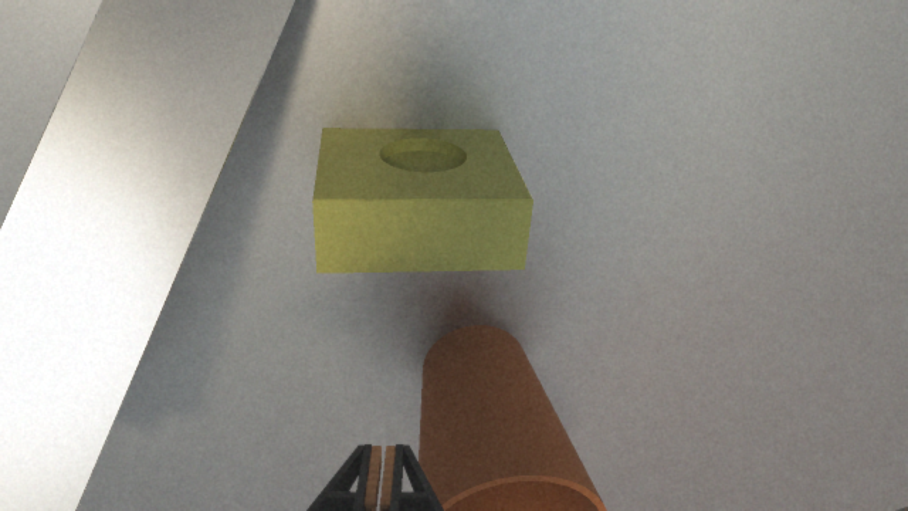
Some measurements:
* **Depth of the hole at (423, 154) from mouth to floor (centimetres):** 0.5 centimeters
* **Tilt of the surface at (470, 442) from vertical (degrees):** 6 degrees
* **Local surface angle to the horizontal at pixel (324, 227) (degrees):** 0 degrees
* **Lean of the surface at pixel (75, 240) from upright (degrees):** 61 degrees
